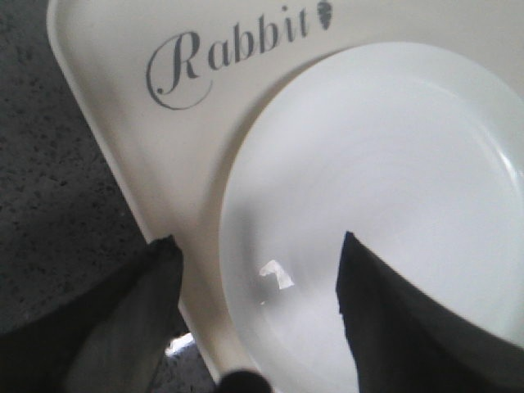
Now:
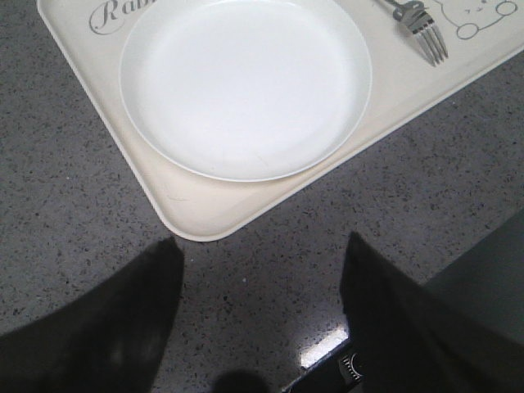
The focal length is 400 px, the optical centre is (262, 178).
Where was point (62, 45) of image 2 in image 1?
[101, 132]
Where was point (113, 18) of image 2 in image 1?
[191, 75]
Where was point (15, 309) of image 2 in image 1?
out of view
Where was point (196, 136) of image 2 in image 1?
[319, 336]
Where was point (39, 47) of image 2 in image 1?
[46, 112]
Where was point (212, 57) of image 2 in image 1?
[350, 186]
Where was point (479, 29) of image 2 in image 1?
out of view
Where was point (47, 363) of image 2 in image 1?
on the gripper
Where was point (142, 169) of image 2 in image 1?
out of view
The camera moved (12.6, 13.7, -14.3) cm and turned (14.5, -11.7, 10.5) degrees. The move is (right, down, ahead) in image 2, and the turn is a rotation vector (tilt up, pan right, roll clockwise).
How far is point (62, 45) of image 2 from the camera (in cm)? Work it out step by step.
In image 1: (101, 132)
Lens distortion: small
With the camera's turn undone = (101, 132) rotated by (-14.5, 11.7, -10.5) degrees = (192, 255)
Shift in y = 255 - 45 = 210 px
Pixels from centre = 255 - 178 = 77 px
Depth = (focal length * move down - pixels from centre * move ahead) / shift = (400 * 13.7 - 77 * (-14.3)) / 210 = (5480 - (-1101.1)) / 210 = 6581.1 / 210 = 31.3 cm
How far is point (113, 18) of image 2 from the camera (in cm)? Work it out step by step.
In image 1: (191, 75)
Lens distortion: small
With the camera's turn undone = (191, 75) rotated by (-14.5, 11.7, -10.5) degrees = (267, 186)
Shift in y = 186 - 18 = 168 px
Pixels from centre = 186 - 178 = 8 px
Depth = (focal length * move down - pixels from centre * move ahead) / shift = (400 * 13.7 - 8 * (-14.3)) / 168 = (5480 - (-114.4)) / 168 = 5594.4 / 168 = 33.3 cm
